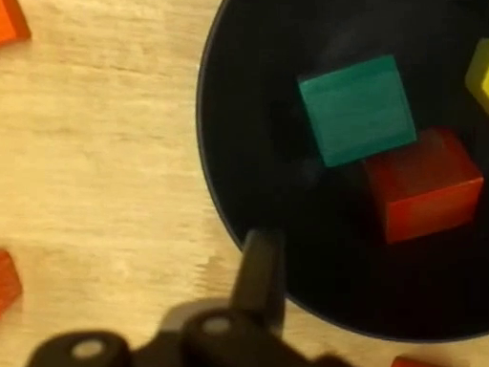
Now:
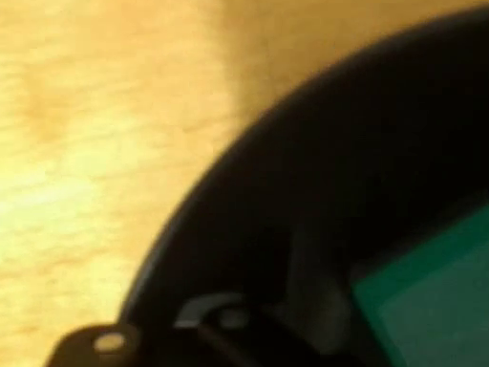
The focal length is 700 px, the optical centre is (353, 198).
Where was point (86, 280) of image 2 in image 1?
out of view
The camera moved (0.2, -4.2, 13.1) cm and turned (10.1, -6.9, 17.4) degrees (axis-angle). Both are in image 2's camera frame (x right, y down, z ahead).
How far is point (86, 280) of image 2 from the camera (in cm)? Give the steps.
Same point in image 1: out of view, so can't triangulate
Depth ≈ 18.4 cm
